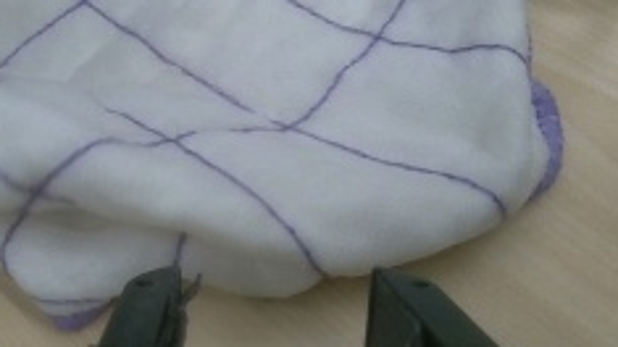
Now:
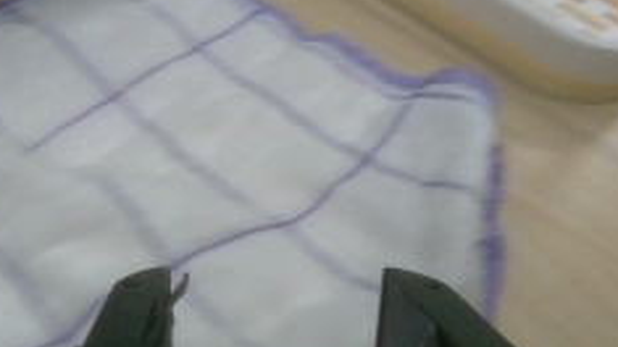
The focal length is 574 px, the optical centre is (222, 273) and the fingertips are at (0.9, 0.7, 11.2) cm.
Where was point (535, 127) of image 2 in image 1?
out of view
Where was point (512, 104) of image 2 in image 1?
out of view
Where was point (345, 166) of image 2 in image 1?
[354, 48]
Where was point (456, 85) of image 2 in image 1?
out of view
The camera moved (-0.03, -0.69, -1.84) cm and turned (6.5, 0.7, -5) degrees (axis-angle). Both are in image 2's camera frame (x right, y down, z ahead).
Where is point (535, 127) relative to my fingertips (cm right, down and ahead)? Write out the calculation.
Match in image 1: out of view, so can't triangulate
Depth by eye ≈ 22.2 cm
Right of the camera = (x − centre x) × depth / focal length = (535 − 222) × 22.2 / 574 = 12.1 cm
Down from the camera = (y − centre y) × depth / focal length = (127 − 273) × 22.2 / 574 = -5.6 cm
From the fingertips = (right, down, depth) − fingertips = (12.1, -5.6, 22.2) − (0.9, 0.7, 11.2) = (11.2, -6.3, 11.0) cm
Would closing now pinch that exact spot? no
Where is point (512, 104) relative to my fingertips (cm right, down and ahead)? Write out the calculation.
Match in image 1: out of view, so can't triangulate
Depth by eye ≈ 22.9 cm
Right of the camera = (x − centre x) × depth / focal length = (512 − 222) × 22.9 / 574 = 11.6 cm
Down from the camera = (y − centre y) × depth / focal length = (104 − 273) × 22.9 / 574 = -6.7 cm
From the fingertips = (right, down, depth) − fingertips = (11.6, -6.7, 22.9) − (0.9, 0.7, 11.2) = (10.7, -7.4, 11.7) cm
Would closing now pinch that exact spot? no
